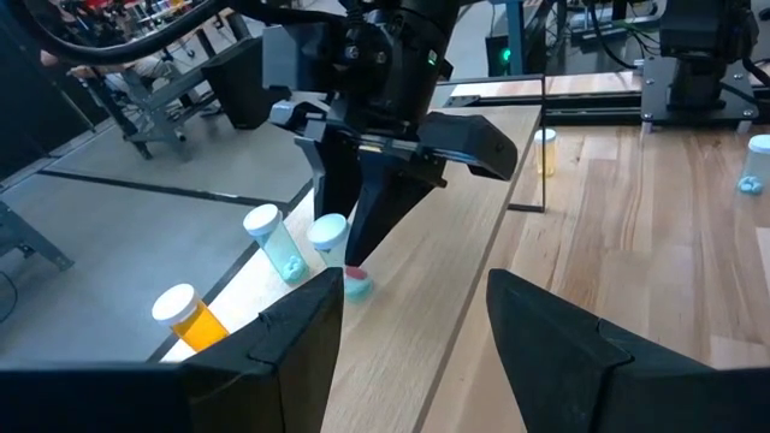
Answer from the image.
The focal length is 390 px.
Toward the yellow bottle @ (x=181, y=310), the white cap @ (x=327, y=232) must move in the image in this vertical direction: down.
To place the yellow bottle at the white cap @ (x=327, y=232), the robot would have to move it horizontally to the right in the image.
